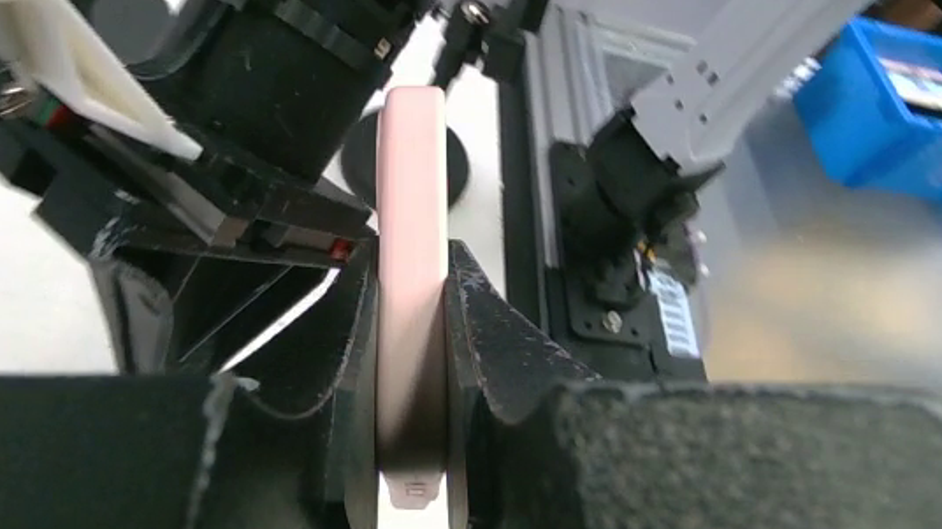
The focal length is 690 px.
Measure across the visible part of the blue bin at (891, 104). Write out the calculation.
Actual size ≈ 18.8 cm
Edges: (878, 189), (910, 28)
Apparent size = √((910 − 878)² + (189 − 28)²) = 164 px
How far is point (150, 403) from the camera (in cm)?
3.4
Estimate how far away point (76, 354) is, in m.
0.43
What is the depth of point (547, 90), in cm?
71.0
